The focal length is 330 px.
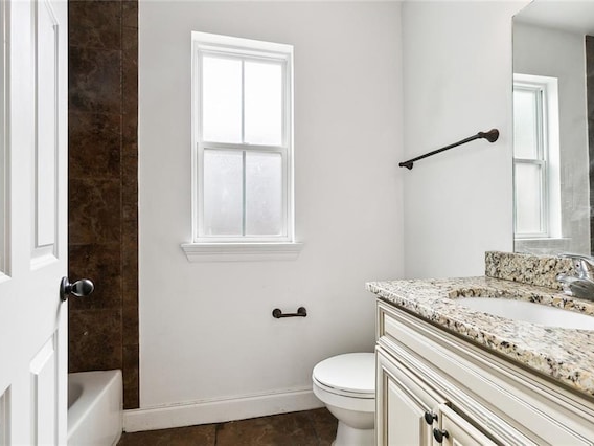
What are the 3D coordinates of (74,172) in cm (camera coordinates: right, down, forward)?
(-114, -26, 167)

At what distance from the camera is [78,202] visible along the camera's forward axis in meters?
1.68

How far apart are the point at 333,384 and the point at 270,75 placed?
1.75 m

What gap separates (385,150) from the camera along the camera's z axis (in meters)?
2.10

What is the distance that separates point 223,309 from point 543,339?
1.53 metres

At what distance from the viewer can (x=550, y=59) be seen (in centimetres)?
119

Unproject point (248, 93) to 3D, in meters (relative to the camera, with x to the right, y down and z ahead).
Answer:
(-0.30, -0.79, 1.99)

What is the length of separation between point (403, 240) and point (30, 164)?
1.92m

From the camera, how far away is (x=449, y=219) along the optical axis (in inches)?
67.7

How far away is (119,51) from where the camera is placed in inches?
67.6

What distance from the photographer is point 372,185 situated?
6.80 feet

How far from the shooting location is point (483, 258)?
1496 millimetres

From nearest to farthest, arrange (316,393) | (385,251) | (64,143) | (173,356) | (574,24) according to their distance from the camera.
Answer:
(64,143)
(574,24)
(316,393)
(173,356)
(385,251)

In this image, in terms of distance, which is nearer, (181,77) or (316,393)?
(316,393)

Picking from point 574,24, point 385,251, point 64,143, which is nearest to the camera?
point 64,143

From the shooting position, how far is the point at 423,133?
1.92 meters

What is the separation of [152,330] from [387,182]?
163 cm

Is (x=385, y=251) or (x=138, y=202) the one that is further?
(x=385, y=251)

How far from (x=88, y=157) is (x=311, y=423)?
184 centimetres

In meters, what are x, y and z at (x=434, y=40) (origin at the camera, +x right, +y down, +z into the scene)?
(0.76, -1.00, 1.80)

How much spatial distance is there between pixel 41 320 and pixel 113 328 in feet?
3.81

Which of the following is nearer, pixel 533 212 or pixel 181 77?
pixel 533 212

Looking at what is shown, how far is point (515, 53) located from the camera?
1318mm
